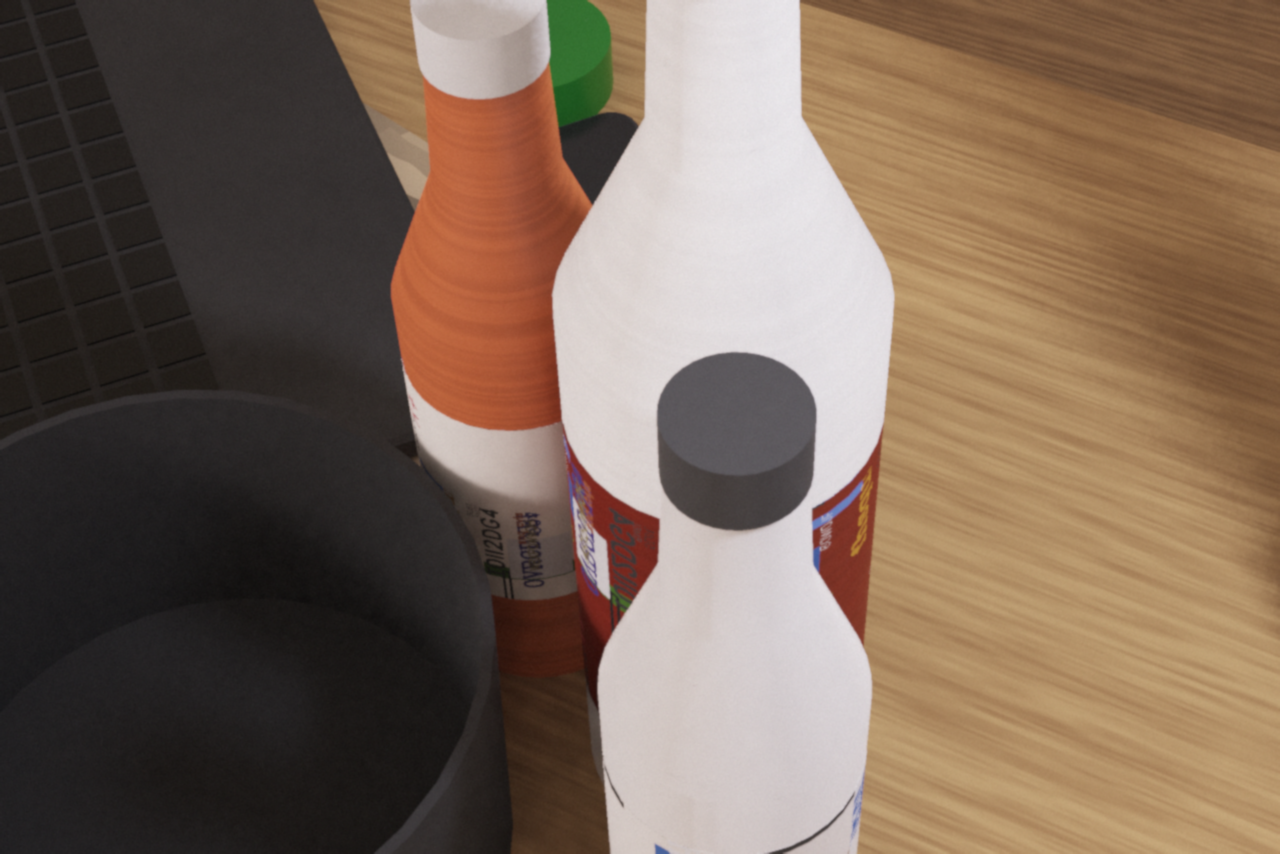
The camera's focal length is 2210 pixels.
closer to camera (the surface at (415,180) vs the bottle located at (734,638)) = bottle located at (734,638)
the surface at (151,826) range from camera (centimetres) = 62
Euclidean distance the surface at (25,352) to the bottle located at (734,638) (centimetres) = 36
camera-nearest of the surface at (1275,68) and the surface at (673,56) = surface at (673,56)
depth of the surface at (25,352) (centimetres) = 72
point-to-point distance the surface at (151,826)–the surface at (277,809) (centimetres) = 4
